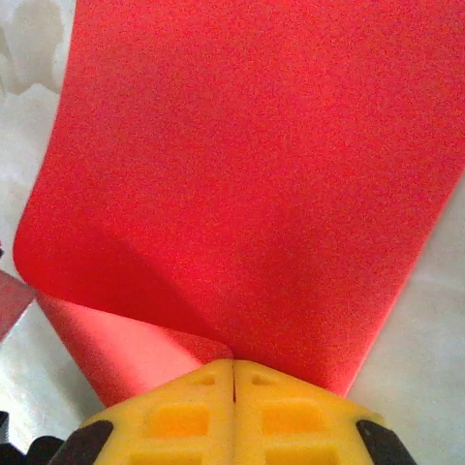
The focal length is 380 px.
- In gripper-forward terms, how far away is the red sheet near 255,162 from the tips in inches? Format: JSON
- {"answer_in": 0.4}
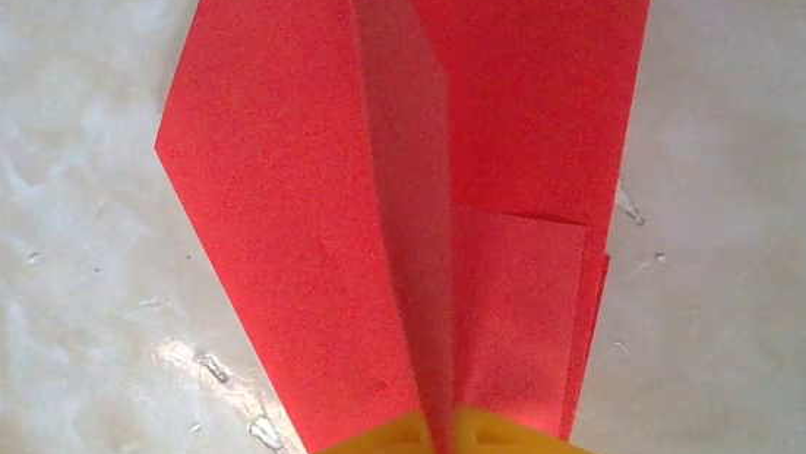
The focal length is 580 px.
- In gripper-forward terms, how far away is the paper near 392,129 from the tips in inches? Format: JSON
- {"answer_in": 1.6}
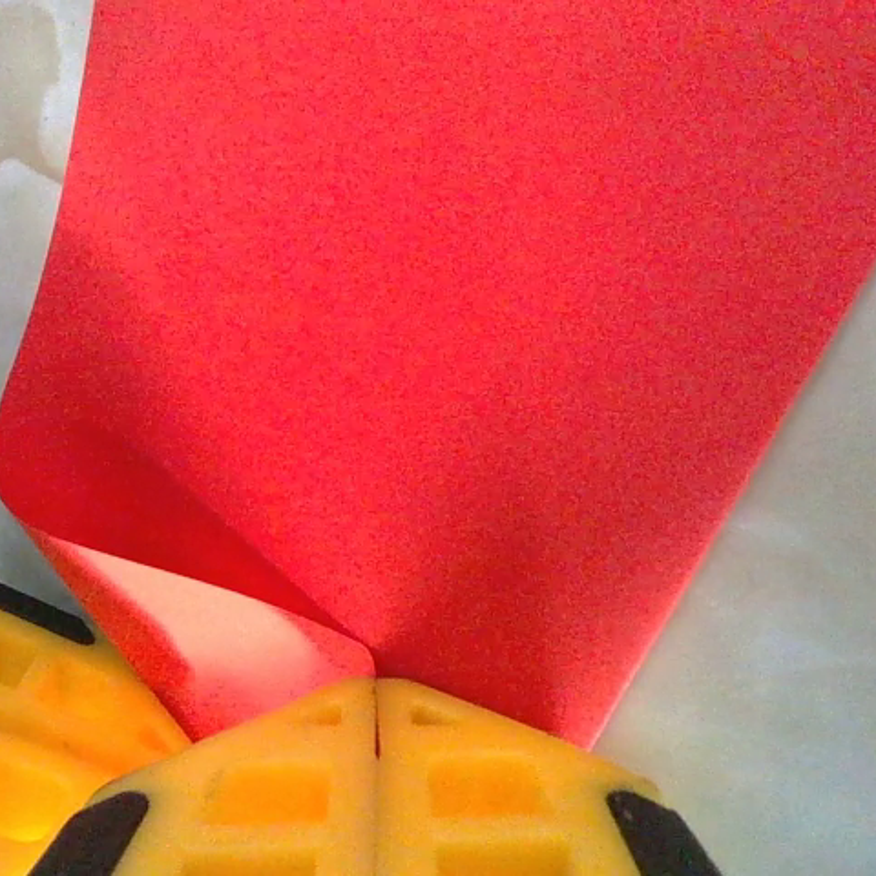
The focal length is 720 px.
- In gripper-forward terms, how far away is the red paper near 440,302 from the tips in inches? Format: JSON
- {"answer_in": 0.3}
